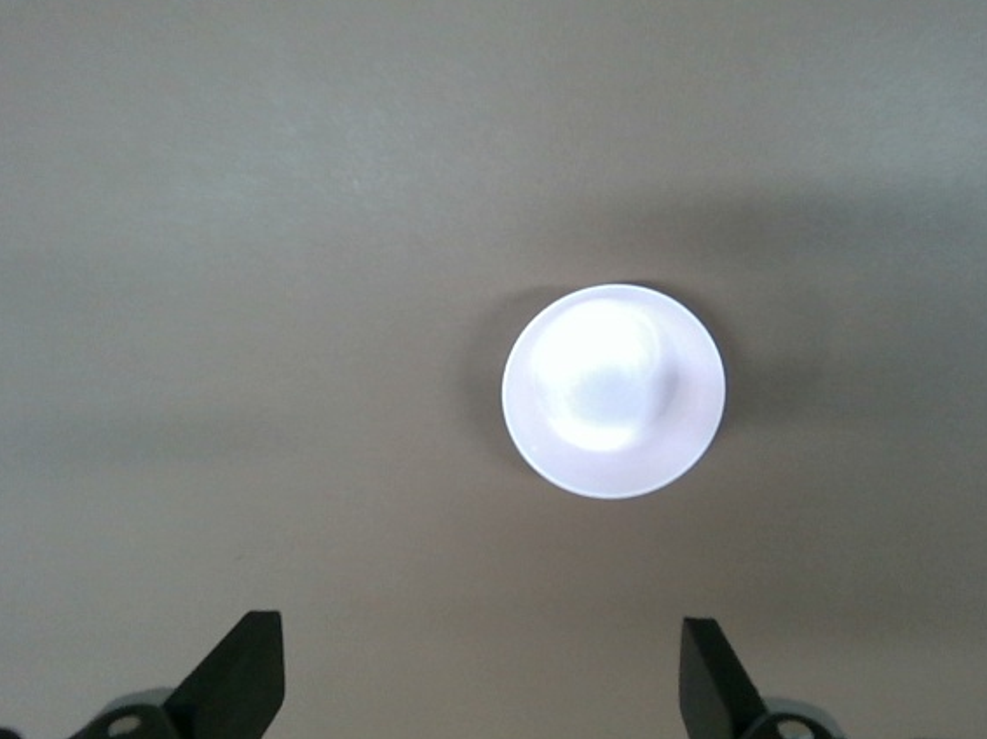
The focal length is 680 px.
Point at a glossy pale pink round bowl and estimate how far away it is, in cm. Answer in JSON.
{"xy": [612, 394], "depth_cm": 39.4}
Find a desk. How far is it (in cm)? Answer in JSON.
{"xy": [224, 236], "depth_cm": 38.4}
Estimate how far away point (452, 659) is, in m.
0.452
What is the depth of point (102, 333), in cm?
40.2
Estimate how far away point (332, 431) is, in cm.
41.3
